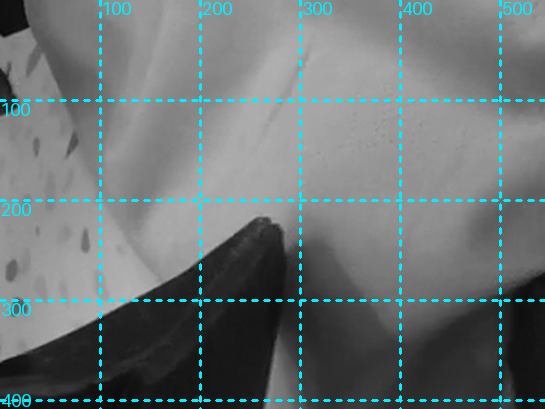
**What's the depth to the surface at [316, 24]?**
16.3 centimetres

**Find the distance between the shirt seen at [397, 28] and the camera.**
13.6 centimetres

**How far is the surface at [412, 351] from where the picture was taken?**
13.4 centimetres

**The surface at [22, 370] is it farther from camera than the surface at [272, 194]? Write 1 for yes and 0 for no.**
0

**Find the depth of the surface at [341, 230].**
14.3 centimetres

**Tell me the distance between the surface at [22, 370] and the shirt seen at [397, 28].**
9.2 centimetres

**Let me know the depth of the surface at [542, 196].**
11.1 centimetres

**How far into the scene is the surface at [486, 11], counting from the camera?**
11.4 centimetres

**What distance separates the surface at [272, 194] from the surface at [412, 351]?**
5.0 centimetres

